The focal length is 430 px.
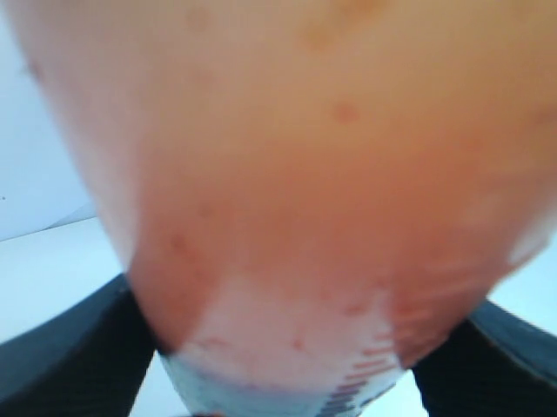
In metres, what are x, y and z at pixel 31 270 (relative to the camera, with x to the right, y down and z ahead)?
(-0.311, 0.103, 0.549)

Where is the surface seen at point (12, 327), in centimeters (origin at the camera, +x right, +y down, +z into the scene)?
(-28.4, 14.9, 46.5)

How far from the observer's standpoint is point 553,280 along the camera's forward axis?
53.0cm

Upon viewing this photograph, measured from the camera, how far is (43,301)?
19.72 inches

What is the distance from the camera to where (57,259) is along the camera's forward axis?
0.569m

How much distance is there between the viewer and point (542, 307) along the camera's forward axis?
0.492 meters

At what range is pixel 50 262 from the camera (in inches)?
22.19

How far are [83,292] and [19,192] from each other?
18.1 cm

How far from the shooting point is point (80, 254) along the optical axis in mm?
578

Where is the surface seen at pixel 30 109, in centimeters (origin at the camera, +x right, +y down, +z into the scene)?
(-30.9, -10.1, 54.2)

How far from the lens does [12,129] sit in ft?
1.779

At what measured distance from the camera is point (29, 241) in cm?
60.7

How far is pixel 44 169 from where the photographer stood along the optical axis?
1.923ft

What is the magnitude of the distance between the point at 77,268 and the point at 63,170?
0.142 meters
